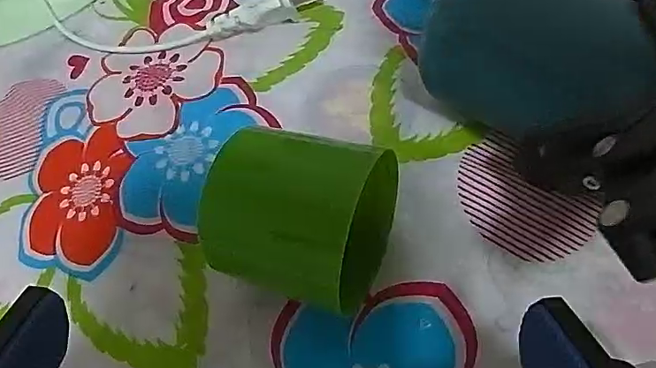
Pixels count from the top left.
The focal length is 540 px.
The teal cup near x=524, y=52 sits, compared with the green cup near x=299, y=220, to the right in the photo.
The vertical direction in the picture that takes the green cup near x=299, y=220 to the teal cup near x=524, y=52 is up.
